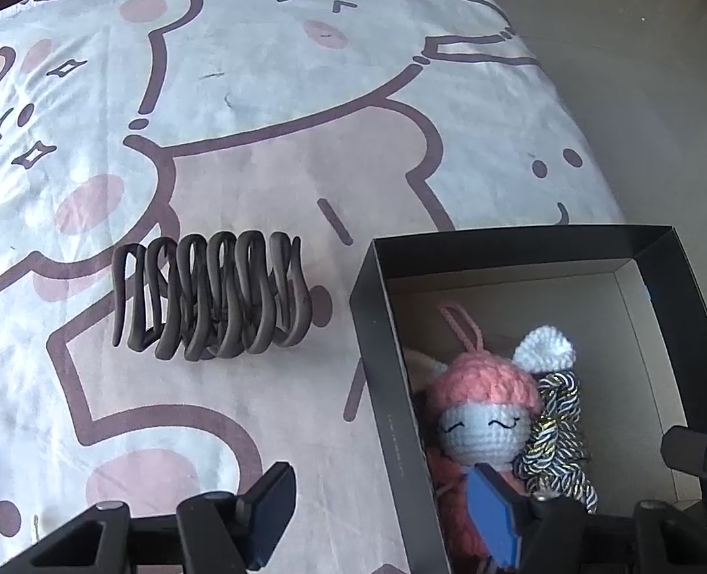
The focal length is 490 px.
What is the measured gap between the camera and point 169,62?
13.78 inches

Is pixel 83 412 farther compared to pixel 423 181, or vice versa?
pixel 423 181

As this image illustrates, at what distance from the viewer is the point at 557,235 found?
0.250m

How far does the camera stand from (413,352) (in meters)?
0.245

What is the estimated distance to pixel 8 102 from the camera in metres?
0.318

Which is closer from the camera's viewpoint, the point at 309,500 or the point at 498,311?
the point at 309,500

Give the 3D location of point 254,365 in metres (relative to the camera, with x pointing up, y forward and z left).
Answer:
(-0.041, 0.257, 0.053)

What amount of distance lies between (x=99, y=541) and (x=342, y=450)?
0.178 metres

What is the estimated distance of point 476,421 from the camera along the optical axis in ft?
0.696

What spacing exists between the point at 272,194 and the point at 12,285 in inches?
6.94

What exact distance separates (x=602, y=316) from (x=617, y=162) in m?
0.454

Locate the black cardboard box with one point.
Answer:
(387, 394)

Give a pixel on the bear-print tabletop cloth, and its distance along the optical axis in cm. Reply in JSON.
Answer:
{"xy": [265, 98], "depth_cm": 34.1}

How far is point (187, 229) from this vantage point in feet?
0.935

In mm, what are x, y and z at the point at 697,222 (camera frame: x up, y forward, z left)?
(122, 631, -531)

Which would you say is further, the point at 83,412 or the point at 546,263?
the point at 546,263

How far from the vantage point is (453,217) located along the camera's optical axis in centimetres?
31.8

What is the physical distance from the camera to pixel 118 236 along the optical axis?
0.277 meters

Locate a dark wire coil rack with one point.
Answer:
(212, 298)

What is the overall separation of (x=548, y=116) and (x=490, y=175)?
11.1 cm
